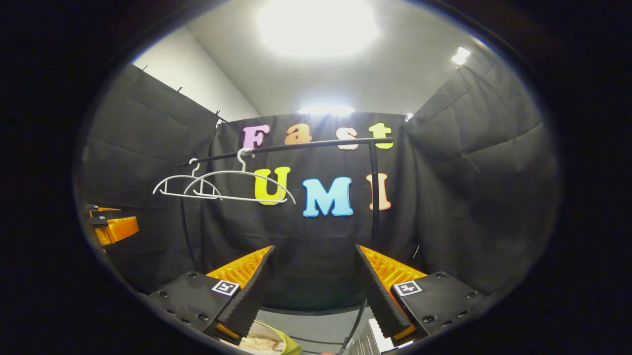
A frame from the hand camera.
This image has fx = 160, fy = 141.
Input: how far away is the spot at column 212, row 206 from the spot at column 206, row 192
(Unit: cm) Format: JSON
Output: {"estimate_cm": 15.3}
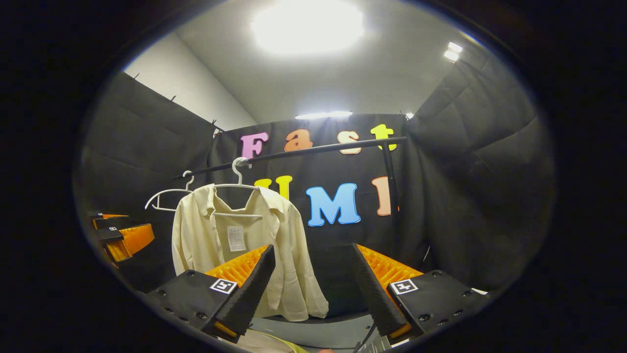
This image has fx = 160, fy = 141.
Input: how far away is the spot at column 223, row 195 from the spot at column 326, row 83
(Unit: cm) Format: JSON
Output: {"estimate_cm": 239.3}
